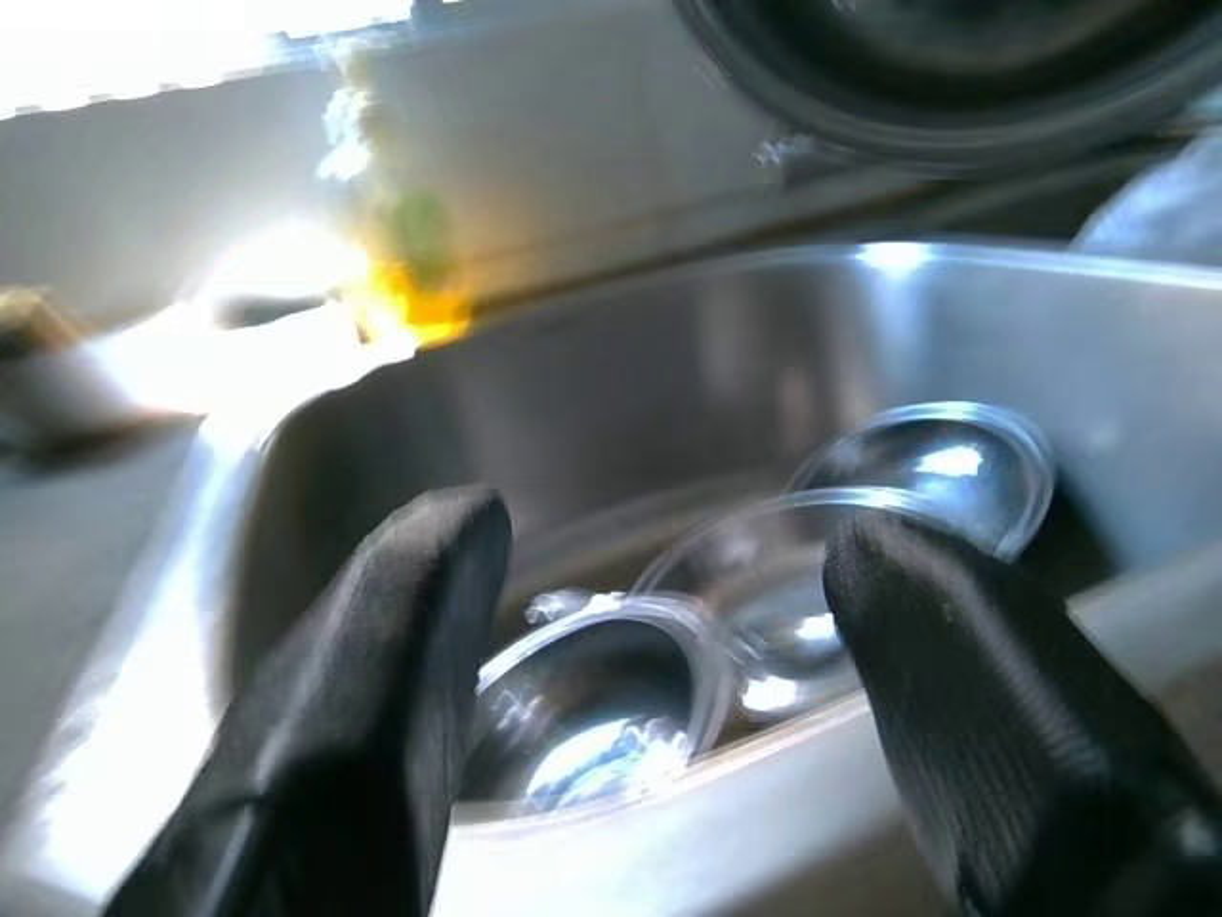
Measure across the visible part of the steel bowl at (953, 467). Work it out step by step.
Real size ≈ 13.3 cm
Edges: (847, 434), (1051, 499)
Apparent size = sqrt((1051 - 847)^2 + (499 - 434)^2) = 214 px
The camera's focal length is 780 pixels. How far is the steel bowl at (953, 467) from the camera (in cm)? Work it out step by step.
Distance from the camera = focal length * real size / apparent size = 780 * 13.3 / 214 = 48.5 cm
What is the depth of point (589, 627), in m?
0.381
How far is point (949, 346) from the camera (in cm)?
51.4
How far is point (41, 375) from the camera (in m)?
0.429
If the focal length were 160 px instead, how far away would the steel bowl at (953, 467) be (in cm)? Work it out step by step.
Distance from the camera = focal length * real size / apparent size = 160 * 13.3 / 214 = 9.9 cm
